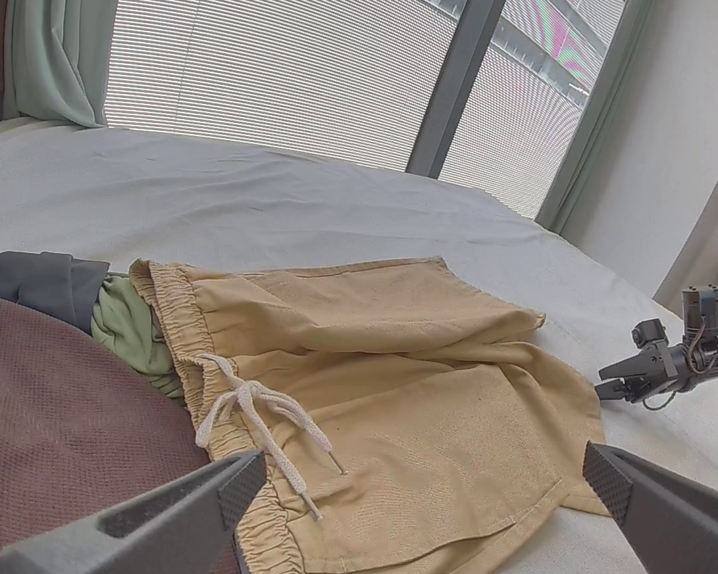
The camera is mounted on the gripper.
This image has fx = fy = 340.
Depth reading at the spot at pixel (539, 1)?
[A] 459.7 centimeters
[B] 233.5 centimeters
[C] 118.6 centimeters
[C] 118.6 centimeters
From where the camera sits, does the spot at pixel (228, 290) lie nearer than the spot at pixel (151, 185)?
[A] Yes
[B] No
[A] Yes
If I'm looking through this camera, how far away is the spot at pixel (651, 550)?
[A] 4.4 centimeters
[B] 2.5 centimeters
[A] 4.4 centimeters
Which object, the spot at pixel (201, 208) or the spot at pixel (544, 166), has more distance to the camera?
[A] the spot at pixel (201, 208)
[B] the spot at pixel (544, 166)
[B] the spot at pixel (544, 166)
Give me the depth of the spot at pixel (295, 568).
[A] 10.8 centimeters
[B] 15.5 centimeters
[B] 15.5 centimeters
In the actual world, the spot at pixel (544, 166) is how far from the spot at pixel (651, 550)?
[A] 46.4 centimeters
[B] 101.1 centimeters
[C] 220.2 centimeters
[C] 220.2 centimeters
In three-dimensional space, how far apart are the spot at pixel (151, 185) and the spot at pixel (295, 568)?
[A] 61.3 centimeters
[B] 111.4 centimeters
[C] 33.8 centimeters
[D] 18.6 centimeters
[A] 61.3 centimeters
Find the distance between the spot at pixel (539, 1) and the spot at pixel (228, 290).
[A] 89.1 centimeters
[B] 41.5 centimeters
[C] 191.1 centimeters
[D] 410.1 centimeters
[C] 191.1 centimeters
